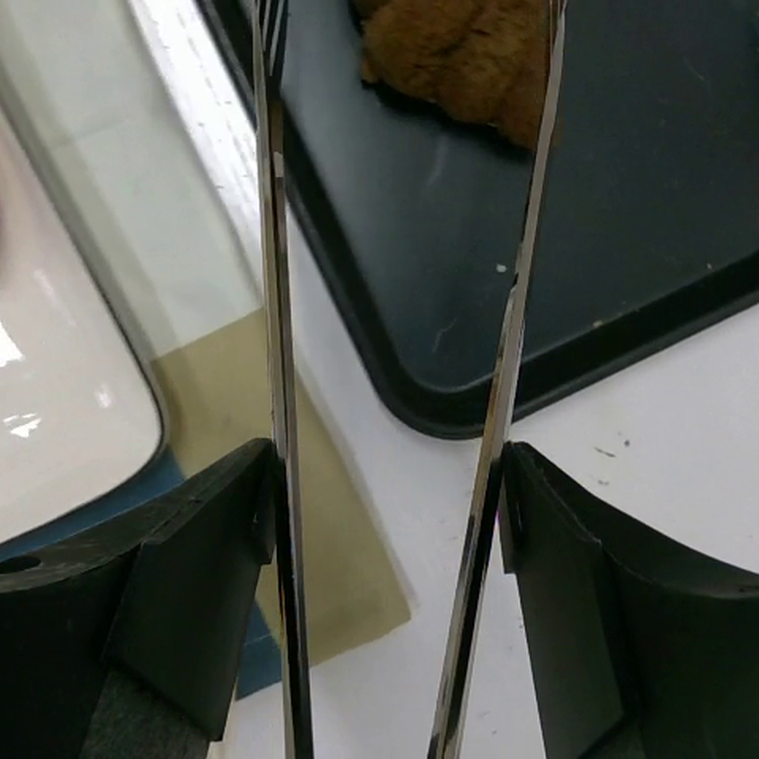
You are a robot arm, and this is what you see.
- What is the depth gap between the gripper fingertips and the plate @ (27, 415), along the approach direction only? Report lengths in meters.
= 0.051
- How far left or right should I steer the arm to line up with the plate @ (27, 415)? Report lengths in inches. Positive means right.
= -5.3
